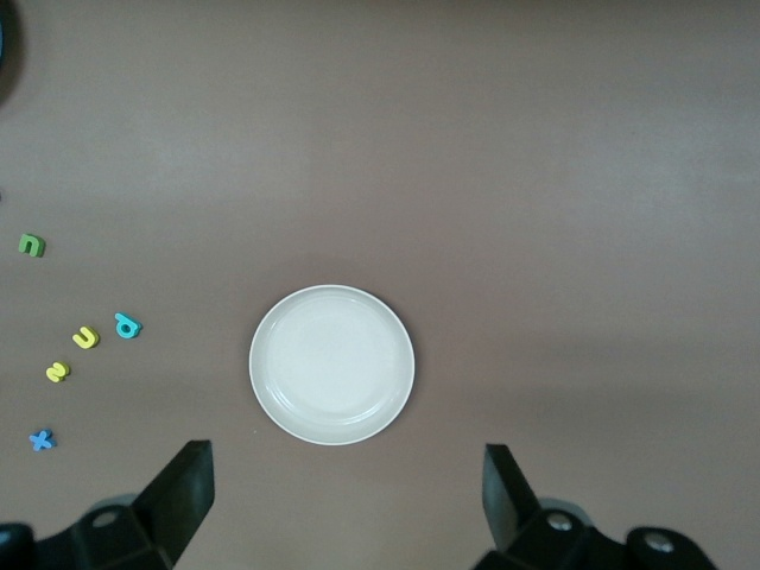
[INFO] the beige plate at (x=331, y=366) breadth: 7.9 in
